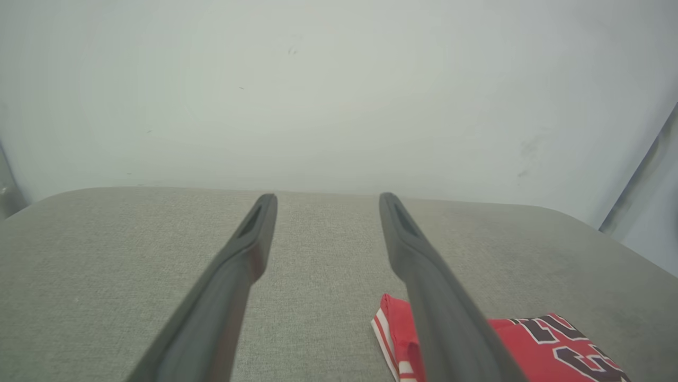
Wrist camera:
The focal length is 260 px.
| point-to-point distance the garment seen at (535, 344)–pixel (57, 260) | 50.5 cm |
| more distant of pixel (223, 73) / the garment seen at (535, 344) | Pixel (223, 73) |
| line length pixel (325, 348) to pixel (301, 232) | 17.0 cm |
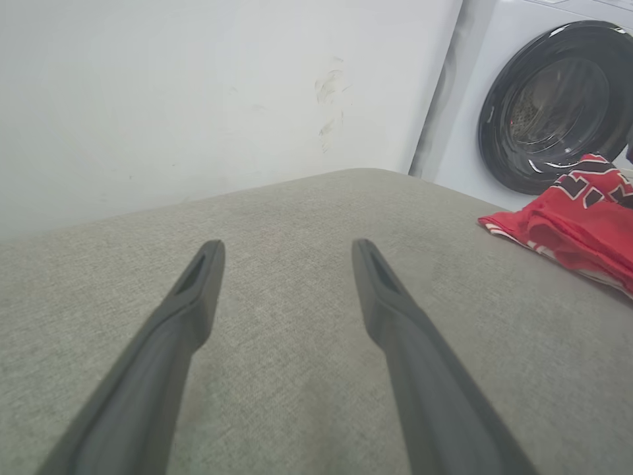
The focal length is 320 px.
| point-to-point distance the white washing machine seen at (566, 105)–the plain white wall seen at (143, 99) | 108.6 cm |
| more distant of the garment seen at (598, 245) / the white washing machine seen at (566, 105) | The white washing machine |
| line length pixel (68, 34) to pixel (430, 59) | 89.5 cm |
